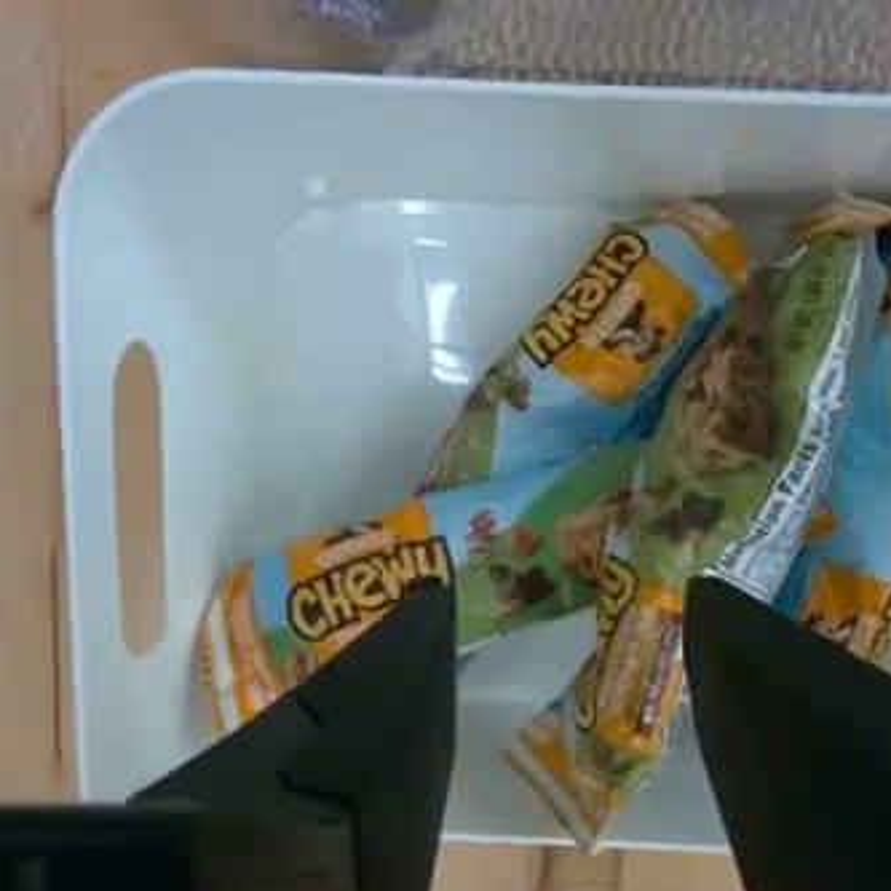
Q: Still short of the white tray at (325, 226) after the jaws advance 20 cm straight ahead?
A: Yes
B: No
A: B: No
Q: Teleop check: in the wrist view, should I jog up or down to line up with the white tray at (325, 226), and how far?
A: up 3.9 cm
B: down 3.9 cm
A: A: up 3.9 cm
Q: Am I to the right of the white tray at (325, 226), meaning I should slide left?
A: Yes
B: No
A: A: Yes
